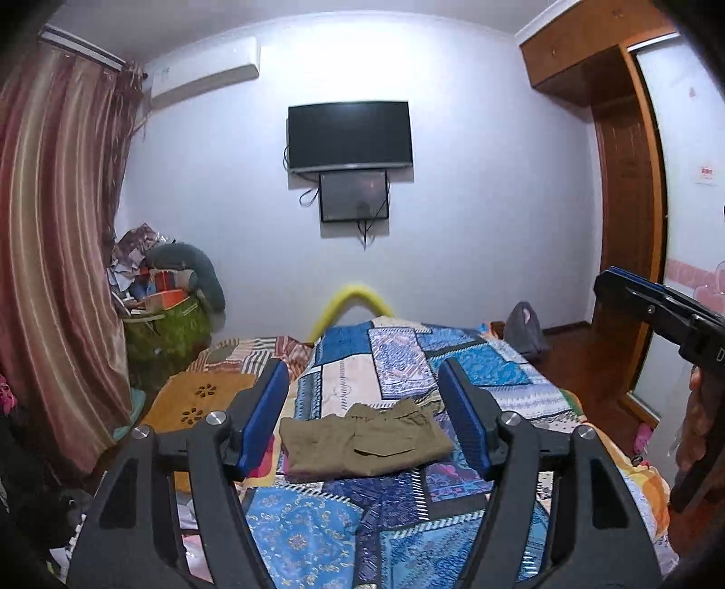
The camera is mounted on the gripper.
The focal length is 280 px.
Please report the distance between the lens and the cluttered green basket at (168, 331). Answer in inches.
About 50.1 in
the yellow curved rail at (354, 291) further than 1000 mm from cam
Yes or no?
Yes
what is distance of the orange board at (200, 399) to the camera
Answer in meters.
About 0.740 m
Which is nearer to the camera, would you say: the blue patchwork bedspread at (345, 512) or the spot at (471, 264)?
The blue patchwork bedspread at (345, 512)
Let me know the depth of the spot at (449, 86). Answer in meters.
About 1.444 m
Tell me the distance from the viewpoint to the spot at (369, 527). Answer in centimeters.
About 32.6 cm
